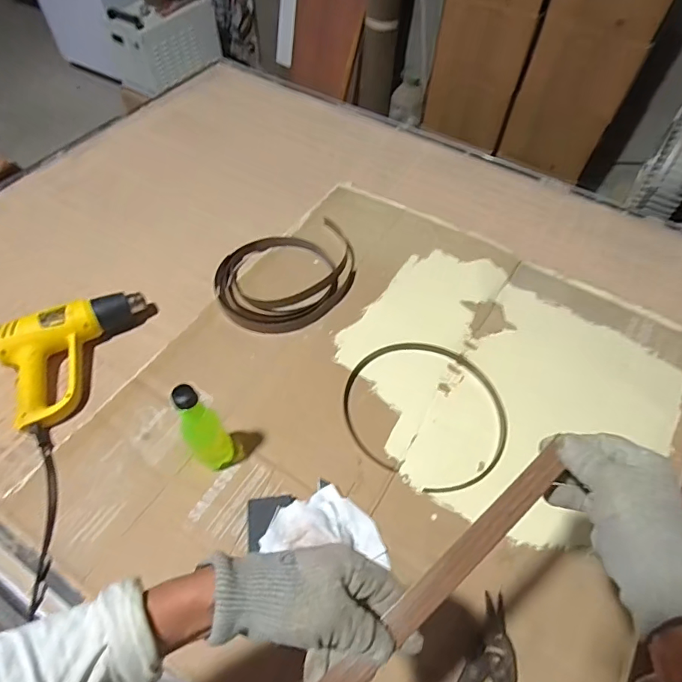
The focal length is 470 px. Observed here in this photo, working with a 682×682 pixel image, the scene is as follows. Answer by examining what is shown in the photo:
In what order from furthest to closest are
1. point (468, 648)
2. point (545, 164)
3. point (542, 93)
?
1. point (545, 164)
2. point (542, 93)
3. point (468, 648)

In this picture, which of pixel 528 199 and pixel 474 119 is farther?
pixel 474 119

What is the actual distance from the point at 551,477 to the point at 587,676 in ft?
1.311

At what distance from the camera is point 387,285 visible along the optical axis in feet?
3.089

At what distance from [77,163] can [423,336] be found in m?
0.900

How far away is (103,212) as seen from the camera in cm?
103.1

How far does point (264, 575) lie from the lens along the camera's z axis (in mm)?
328

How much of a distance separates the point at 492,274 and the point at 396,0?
4.914ft

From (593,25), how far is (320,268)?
129.1 centimetres

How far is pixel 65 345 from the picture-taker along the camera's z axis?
0.796 m

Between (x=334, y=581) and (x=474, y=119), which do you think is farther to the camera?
(x=474, y=119)

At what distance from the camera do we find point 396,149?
120.4 centimetres

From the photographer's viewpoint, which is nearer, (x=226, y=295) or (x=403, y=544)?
(x=403, y=544)

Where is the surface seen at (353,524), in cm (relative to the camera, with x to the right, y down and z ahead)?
(1.8, 26.6, 67.8)

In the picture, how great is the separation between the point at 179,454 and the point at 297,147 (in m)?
0.795

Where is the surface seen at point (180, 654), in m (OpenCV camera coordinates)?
(-0.203, 0.399, 0.596)

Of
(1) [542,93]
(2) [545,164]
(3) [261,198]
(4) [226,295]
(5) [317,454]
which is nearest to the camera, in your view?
(5) [317,454]

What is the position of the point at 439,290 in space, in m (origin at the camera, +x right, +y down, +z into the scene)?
(0.196, -0.101, 0.933)

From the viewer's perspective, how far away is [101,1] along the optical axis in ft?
6.646

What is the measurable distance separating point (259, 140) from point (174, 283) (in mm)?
452

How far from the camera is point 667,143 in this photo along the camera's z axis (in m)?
1.487

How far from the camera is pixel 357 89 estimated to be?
2117 millimetres

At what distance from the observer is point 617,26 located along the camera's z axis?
1.444 metres
